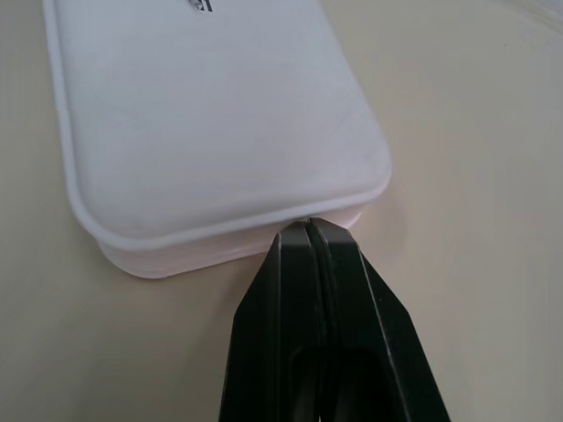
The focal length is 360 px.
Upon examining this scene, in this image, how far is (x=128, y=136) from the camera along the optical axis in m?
0.09

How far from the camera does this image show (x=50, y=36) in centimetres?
10.8

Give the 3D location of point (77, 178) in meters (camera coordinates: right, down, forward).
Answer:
(-0.050, -0.008, 0.086)

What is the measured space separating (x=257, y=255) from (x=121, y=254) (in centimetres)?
3.8

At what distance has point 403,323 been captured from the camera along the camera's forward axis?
60 millimetres

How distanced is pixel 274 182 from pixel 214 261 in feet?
0.10

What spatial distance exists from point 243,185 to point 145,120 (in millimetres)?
32

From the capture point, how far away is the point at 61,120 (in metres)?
0.10

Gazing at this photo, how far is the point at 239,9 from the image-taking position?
0.12 m

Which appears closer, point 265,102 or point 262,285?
point 262,285

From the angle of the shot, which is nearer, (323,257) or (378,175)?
(323,257)

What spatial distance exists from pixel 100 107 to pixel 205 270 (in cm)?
5.2

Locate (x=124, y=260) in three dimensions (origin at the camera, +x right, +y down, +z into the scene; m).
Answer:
(-0.040, 0.013, 0.090)

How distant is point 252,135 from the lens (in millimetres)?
97

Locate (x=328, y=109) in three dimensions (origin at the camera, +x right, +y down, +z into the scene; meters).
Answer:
(0.014, -0.031, 0.109)

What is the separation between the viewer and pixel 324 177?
0.10 metres

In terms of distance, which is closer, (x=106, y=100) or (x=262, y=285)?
(x=262, y=285)

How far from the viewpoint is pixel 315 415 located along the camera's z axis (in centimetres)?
6.1

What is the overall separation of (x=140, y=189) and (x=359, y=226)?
7.0 cm

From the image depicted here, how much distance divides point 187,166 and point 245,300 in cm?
3.9

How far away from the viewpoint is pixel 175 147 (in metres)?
0.09
